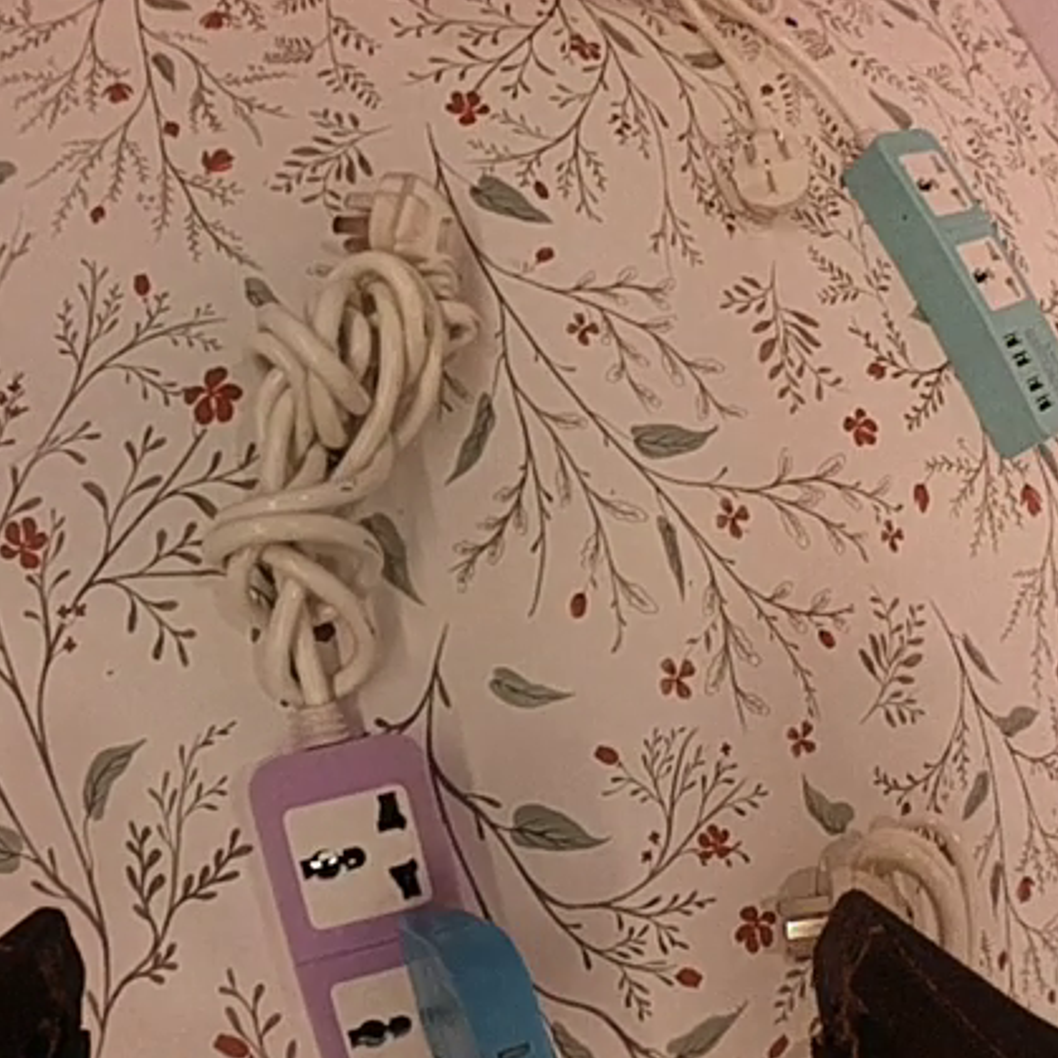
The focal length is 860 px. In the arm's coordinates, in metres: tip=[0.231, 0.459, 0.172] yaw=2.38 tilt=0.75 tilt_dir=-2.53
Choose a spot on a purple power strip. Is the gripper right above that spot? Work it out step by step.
Purple power strip: at (359, 852)
Going straight down, the gripper lands at: (358, 861)
Gap right in the image ~ 0.001 m
Gap up in the image ~ 0.002 m
Image right, in the arm's axes = (cos(yaw), sin(yaw)) = (cos(2.38), sin(2.38)) = (-0.724, 0.690)
Image up, in the arm's axes = (-sin(yaw), cos(yaw)) = (-0.690, -0.724)
Move = gap right * image right + gap up * image up = 0.001 * (-0.724, 0.690) + 0.002 * (-0.690, -0.724) = (-0.002, -0.001) m
Target = tip + move = (0.231, 0.459) + (-0.002, -0.001) = (0.229, 0.458) m
Distance to move = sqrt((-0.002)**2 + (-0.001)**2) = 0.002 m
Lined up (within 0.02 m)? 0.002 < 0.02, so yes
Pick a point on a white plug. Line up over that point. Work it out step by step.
White plug: at (768, 170)
Going straight down, the gripper lands at: (358, 861)
Gap right in the image ~ 0.184 m
Gap up in the image ~ 0.274 m
Image right, in the arm's axes = (cos(yaw), sin(yaw)) = (cos(2.38), sin(2.38)) = (-0.724, 0.690)
Image up, in the arm's axes = (-sin(yaw), cos(yaw)) = (-0.690, -0.724)
Move = gap right * image right + gap up * image up = 0.184 * (-0.724, 0.690) + 0.274 * (-0.690, -0.724) = (-0.322, -0.071) m
Target = tip + move = (0.231, 0.459) + (-0.322, -0.071) = (-0.091, 0.388) m
Distance to move = sqrt((-0.322)**2 + (-0.071)**2) = 0.330 m
Already lined up (within 0.02 m)? 0.330 >= 0.02, so no
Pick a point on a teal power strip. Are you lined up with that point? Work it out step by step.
Teal power strip: at (1003, 347)
Going straight down, the gripper lands at: (358, 861)
Gap right in the image ~ 0.282 m
Gap up in the image ~ 0.185 m
Image right, in the arm's axes = (cos(yaw), sin(yaw)) = (cos(2.38), sin(2.38)) = (-0.724, 0.690)
Image up, in the arm's axes = (-sin(yaw), cos(yaw)) = (-0.690, -0.724)
Move = gap right * image right + gap up * image up = 0.282 * (-0.724, 0.690) + 0.185 * (-0.690, -0.724) = (-0.332, 0.061) m
Target = tip + move = (0.231, 0.459) + (-0.332, 0.061) = (-0.101, 0.520) m
Distance to move = sqrt((-0.332)**2 + 0.061**2) = 0.338 m
Lined up (within 0.02 m)? 0.338 >= 0.02, so no
